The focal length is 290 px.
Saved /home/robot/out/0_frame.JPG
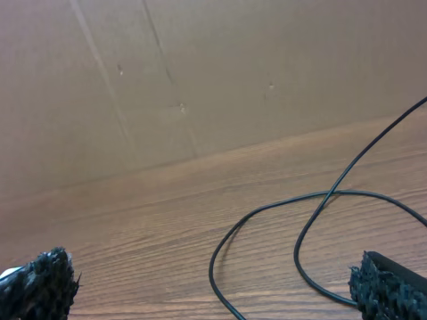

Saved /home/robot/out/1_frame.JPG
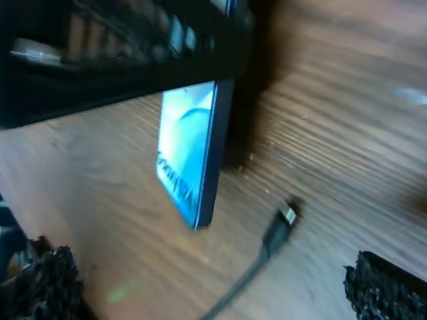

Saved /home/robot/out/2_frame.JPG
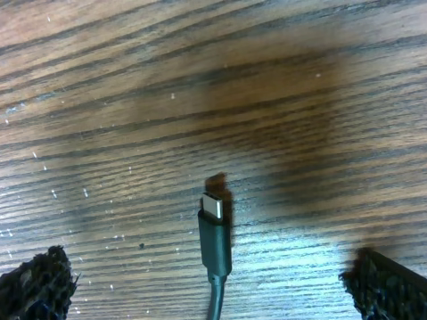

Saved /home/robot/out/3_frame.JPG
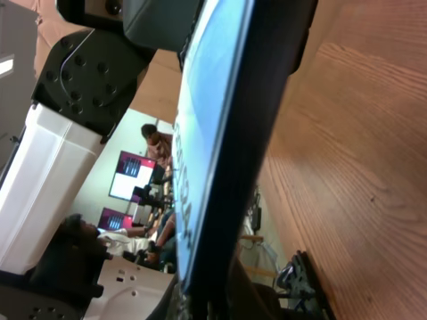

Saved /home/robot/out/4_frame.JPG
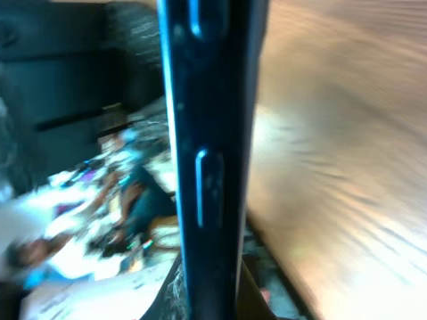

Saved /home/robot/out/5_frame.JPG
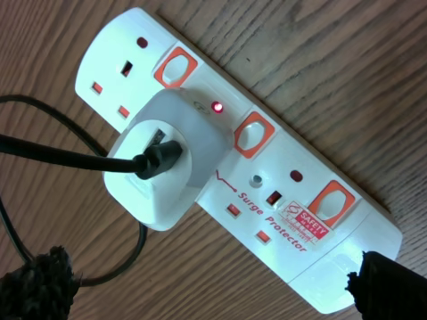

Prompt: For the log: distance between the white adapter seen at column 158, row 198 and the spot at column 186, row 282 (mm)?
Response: about 116mm

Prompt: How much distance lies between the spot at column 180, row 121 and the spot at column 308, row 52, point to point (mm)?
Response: about 82mm

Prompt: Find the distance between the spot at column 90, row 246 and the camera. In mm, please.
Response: about 247mm

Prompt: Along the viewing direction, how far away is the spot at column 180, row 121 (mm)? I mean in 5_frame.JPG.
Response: about 127mm

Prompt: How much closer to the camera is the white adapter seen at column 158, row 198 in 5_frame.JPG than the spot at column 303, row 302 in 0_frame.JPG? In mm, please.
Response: 134mm

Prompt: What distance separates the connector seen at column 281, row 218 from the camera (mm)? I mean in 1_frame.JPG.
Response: about 145mm

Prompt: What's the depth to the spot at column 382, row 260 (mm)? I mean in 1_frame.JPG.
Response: about 82mm

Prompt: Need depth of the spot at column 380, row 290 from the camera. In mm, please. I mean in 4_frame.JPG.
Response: about 318mm

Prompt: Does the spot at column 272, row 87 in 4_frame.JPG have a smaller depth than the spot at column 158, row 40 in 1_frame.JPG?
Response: no

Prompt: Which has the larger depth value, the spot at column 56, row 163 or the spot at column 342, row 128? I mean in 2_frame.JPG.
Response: the spot at column 56, row 163

